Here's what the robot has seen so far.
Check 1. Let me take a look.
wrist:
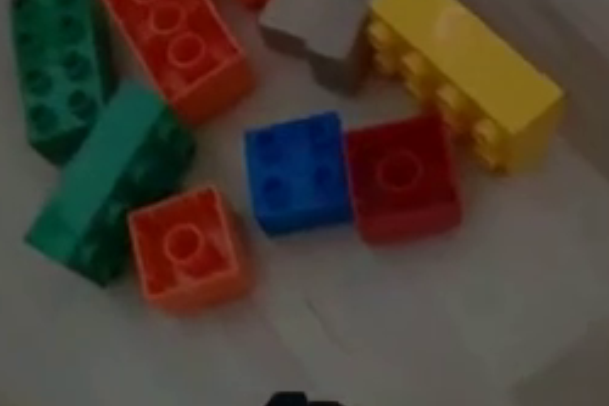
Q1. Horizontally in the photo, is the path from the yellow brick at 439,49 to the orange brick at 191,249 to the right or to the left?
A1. Left.

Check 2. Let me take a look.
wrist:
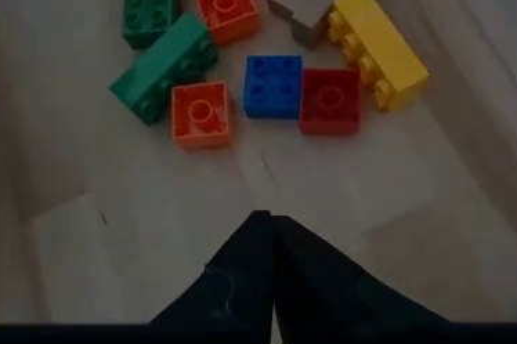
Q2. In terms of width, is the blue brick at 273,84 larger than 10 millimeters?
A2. Yep.

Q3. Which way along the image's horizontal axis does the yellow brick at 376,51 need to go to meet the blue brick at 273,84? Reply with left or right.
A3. Left.

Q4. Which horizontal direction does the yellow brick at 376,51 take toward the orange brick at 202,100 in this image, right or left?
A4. Left.

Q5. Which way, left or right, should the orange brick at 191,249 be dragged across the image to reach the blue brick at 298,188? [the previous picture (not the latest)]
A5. Right.

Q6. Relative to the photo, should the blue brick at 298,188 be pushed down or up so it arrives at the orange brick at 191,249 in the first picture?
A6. Down.

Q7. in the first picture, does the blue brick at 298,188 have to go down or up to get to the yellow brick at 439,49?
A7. Up.

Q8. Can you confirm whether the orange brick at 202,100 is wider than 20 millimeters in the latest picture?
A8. Yep.

